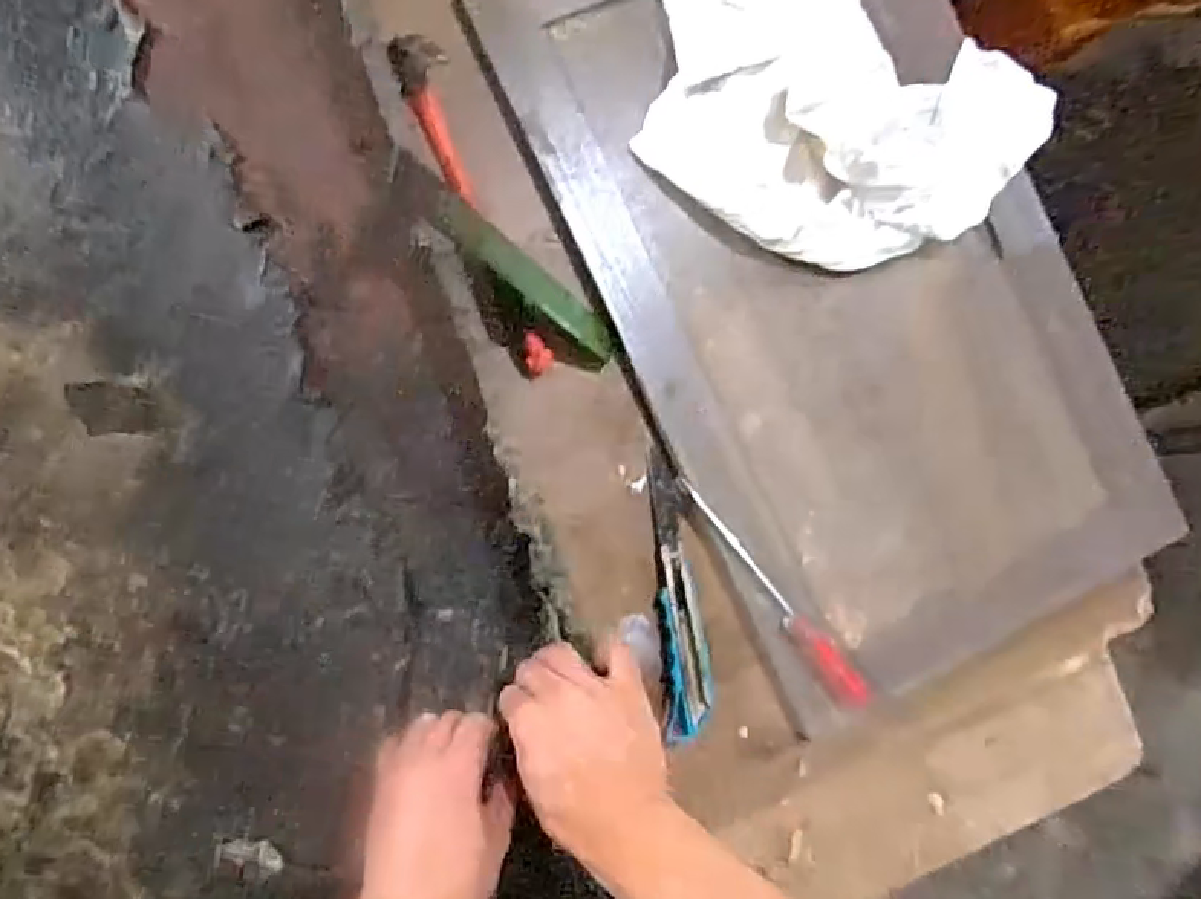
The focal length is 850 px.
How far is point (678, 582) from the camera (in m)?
0.660
